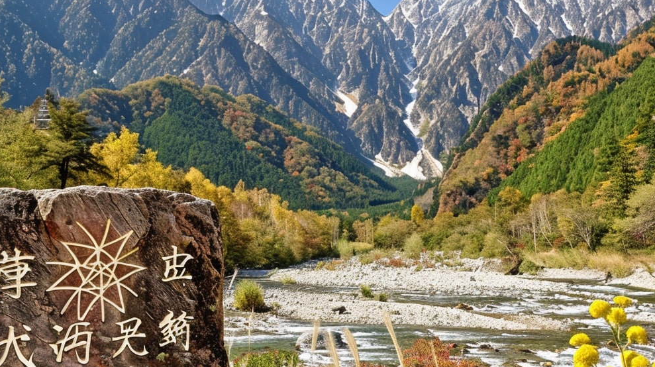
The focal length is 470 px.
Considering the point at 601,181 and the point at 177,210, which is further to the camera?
the point at 601,181

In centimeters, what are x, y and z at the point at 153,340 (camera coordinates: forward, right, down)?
(346, -124, 113)

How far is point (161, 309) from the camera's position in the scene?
3.50m

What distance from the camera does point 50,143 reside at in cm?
1983

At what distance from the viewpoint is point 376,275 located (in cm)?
3312

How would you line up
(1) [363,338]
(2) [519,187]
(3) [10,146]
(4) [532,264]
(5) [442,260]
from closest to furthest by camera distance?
(1) [363,338]
(3) [10,146]
(4) [532,264]
(5) [442,260]
(2) [519,187]

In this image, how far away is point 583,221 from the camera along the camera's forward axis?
33.8m

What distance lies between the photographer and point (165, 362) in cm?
347

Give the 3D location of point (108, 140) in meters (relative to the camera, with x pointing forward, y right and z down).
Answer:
(25.24, -11.27, -2.23)

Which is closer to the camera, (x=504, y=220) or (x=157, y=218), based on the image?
(x=157, y=218)

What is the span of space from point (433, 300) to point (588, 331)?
8773 mm

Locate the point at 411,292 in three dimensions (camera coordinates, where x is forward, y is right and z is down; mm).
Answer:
(24501, 4502, 5767)

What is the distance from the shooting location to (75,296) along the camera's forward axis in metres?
3.28

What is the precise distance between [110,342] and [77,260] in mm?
607

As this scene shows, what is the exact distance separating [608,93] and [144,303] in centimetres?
8304

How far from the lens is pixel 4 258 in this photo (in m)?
3.12

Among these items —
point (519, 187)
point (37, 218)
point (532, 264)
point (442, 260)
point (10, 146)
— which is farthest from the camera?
point (519, 187)

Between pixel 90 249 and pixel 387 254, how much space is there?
48.4m

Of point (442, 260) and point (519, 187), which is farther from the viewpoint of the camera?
point (519, 187)

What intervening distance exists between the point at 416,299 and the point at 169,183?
15.7 metres

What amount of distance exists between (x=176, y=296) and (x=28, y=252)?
3.25 feet

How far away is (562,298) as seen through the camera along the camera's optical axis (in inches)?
794

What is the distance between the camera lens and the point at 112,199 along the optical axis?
347 centimetres
